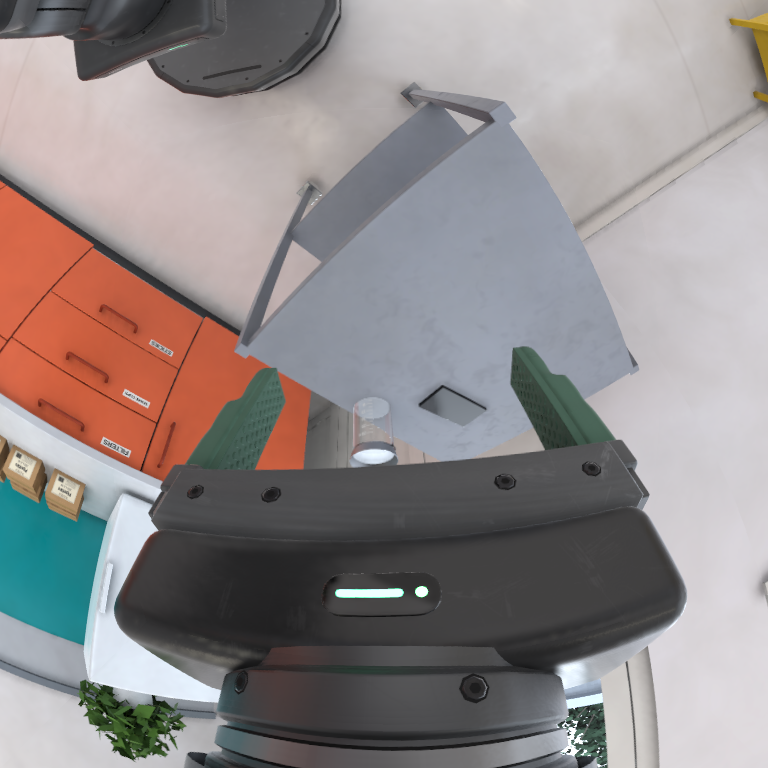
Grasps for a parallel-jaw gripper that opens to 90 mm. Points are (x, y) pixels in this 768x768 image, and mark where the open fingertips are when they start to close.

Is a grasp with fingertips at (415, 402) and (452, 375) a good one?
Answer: No

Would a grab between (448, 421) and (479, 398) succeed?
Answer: Yes

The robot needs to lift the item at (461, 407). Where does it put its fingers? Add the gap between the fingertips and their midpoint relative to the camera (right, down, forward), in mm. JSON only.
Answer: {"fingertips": [[439, 418], [469, 392]], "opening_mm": 88, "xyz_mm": [130, 41, 642]}

